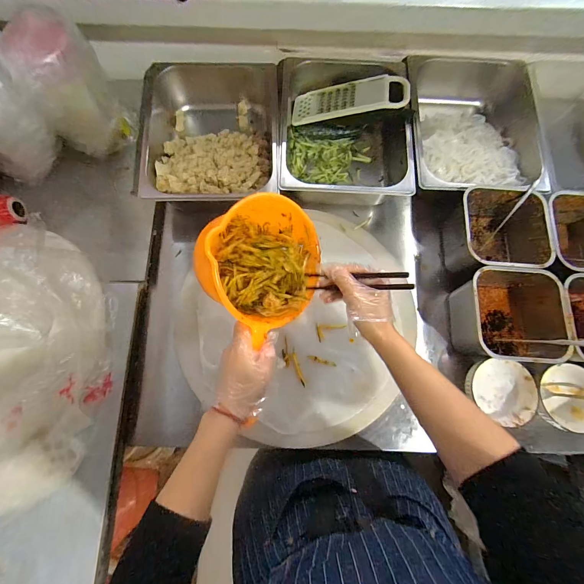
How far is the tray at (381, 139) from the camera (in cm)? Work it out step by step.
Endpoints: (347, 62), (347, 194)
Real size ≈ 29.0 cm
Apparent size = 194 - 62 = 132 px
Focal length ≈ 310 px
Depth = focal length * real size / apparent size = 310 * 29.0 / 132 = 68.1 cm
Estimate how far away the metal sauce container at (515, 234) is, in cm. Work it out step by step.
Endpoints: (465, 229), (550, 229)
Real size ≈ 16.6 cm
Apparent size = 550 - 465 = 85 px
Depth = focal length * real size / apparent size = 310 * 16.6 / 85 = 60.5 cm
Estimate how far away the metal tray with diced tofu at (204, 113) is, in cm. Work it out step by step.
Endpoints: (138, 131), (278, 131)
Real size ≈ 30.4 cm
Apparent size = 278 - 138 = 140 px
Depth = focal length * real size / apparent size = 310 * 30.4 / 140 = 67.3 cm
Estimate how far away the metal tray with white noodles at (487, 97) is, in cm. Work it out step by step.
Endpoints: (413, 124), (540, 124)
Real size ≈ 27.7 cm
Apparent size = 540 - 413 = 127 px
Depth = focal length * real size / apparent size = 310 * 27.7 / 127 = 67.6 cm
